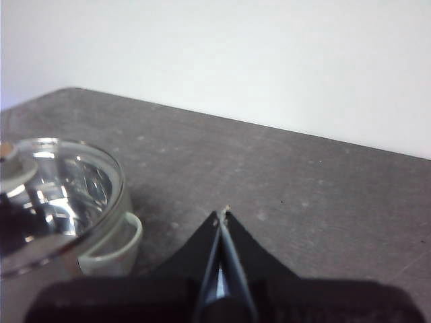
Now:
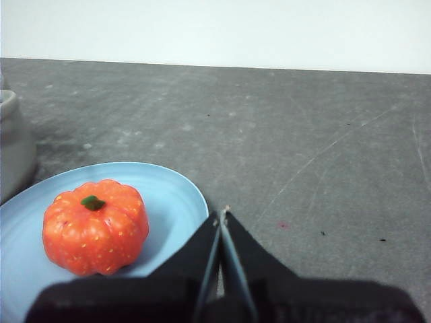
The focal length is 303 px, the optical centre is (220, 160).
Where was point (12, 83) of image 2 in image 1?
[109, 128]
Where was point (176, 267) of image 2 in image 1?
on the gripper
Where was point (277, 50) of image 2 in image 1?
[355, 126]
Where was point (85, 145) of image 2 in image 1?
[172, 224]
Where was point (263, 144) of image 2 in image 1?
[335, 255]
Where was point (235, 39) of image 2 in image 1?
[314, 110]
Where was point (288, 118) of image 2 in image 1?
[361, 221]
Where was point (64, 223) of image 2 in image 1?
out of view
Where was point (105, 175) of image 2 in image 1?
hidden
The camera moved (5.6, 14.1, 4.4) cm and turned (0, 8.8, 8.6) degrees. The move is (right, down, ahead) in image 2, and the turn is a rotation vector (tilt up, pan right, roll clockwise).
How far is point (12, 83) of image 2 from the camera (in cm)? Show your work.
Match in image 1: (109, 128)
Lens distortion: small
With the camera's turn undone = (109, 128) rotated by (0, -8.8, -8.6) degrees = (49, 148)
Shift in y = 148 - 83 = 65 px
Pixels from centre = 148 - 160 = -12 px
Depth = (focal length · move down - pixels from centre · move ahead) / shift = (303 · 14.1 - (-12) · 4.4) / 65 = (4272.3 - (-52.8)) / 65 = 4325.1 / 65 = 66.5 cm
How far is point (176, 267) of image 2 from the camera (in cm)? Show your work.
Match in image 1: it moves with the camera, so can't triangulate
Depth by eye ≈ 8.2 cm
